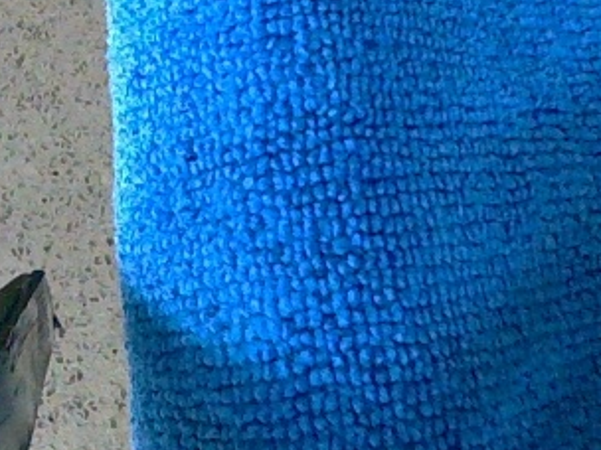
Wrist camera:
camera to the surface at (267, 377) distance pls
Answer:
Looks like 3.5 inches.
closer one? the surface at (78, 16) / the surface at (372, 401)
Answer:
I'd say the surface at (372, 401).
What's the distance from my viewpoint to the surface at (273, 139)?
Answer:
That's 3.6 inches.
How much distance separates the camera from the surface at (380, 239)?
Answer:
I'd say 3.6 inches.
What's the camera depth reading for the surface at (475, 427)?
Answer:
About 3.6 inches from the camera.
